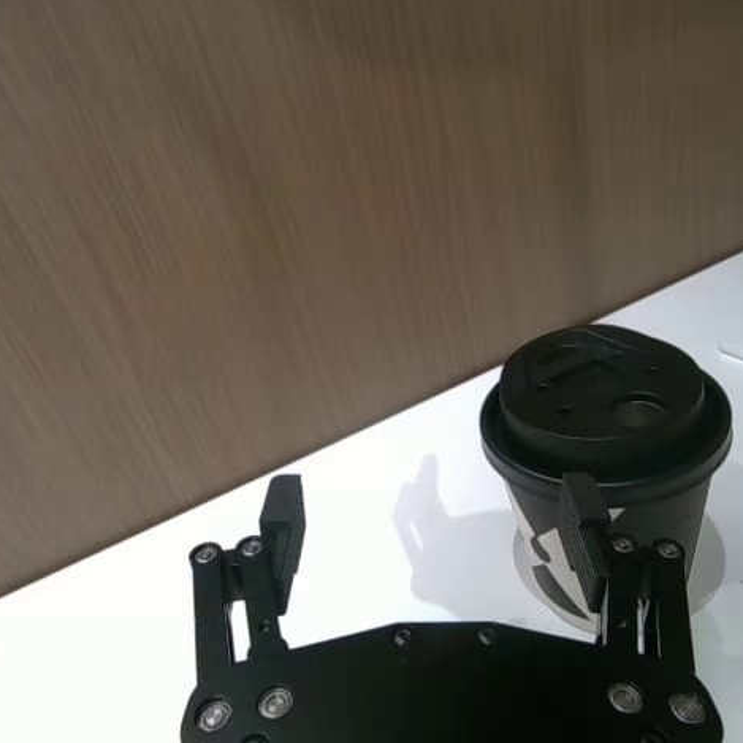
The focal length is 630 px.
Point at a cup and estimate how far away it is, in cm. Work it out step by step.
Position in the image: (609, 403)
Endpoints: (482, 438), (702, 510)
Size in pixels = sqrt((702 - 482)^2 + (510 - 438)^2) = 231 px
True size: about 7.9 cm
Depth = focal length * true size / size in pixels = 630 * 7.9 / 231 = 21.5 cm
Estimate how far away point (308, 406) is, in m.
0.398
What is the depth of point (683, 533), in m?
0.217
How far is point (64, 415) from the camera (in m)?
0.331
